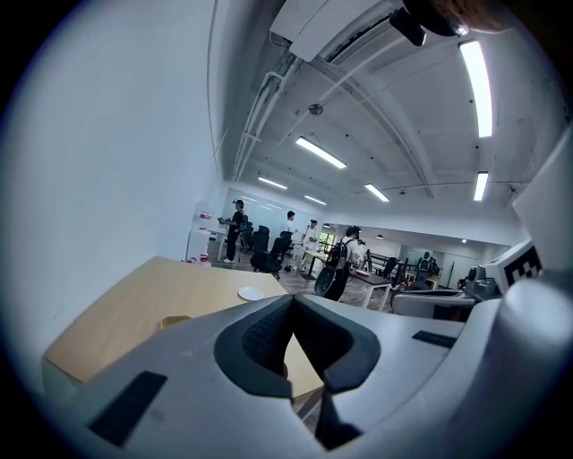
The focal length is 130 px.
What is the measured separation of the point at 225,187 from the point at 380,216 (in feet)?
19.365

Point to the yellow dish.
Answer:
(175, 320)

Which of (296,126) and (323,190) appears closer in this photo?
(296,126)

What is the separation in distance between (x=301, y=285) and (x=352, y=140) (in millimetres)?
3499

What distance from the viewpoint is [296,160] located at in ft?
13.543

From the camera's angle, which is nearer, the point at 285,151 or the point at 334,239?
the point at 285,151

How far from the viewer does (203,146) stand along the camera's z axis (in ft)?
4.166

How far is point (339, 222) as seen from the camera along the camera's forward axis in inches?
212.36

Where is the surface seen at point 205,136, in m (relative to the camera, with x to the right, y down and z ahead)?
(-0.911, -1.017, 1.185)

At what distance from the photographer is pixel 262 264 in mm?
2468

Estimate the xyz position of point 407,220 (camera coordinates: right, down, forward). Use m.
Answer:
(4.043, -0.269, 3.701)

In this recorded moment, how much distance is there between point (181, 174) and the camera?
95.7 centimetres

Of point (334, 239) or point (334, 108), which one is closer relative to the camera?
point (334, 108)

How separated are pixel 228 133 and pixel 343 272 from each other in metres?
3.322

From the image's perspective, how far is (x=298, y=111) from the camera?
2156 mm

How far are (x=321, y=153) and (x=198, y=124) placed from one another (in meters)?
2.084

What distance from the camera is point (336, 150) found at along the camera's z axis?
3101mm

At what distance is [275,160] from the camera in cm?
444.9
